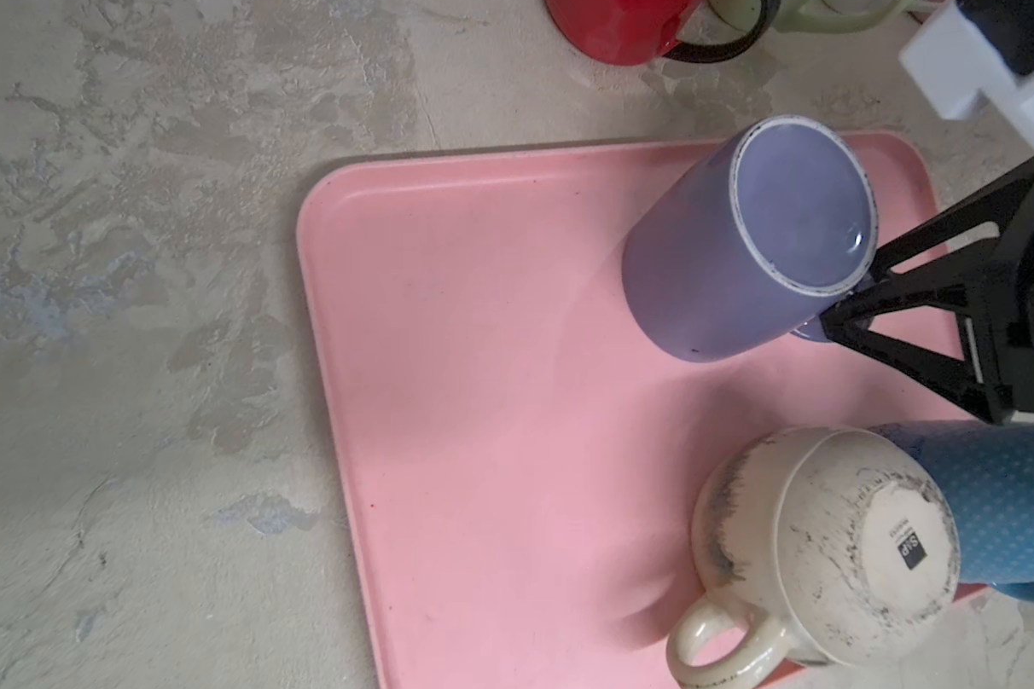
[INFO] the purple mug at pixel column 749, row 247 width across (millimeters): 79
[INFO] closer: the pink tray or the cream mug at pixel column 823, row 531: cream mug
[INFO] viewer distance to the purple mug at pixel column 749, row 247 (millimeters): 225
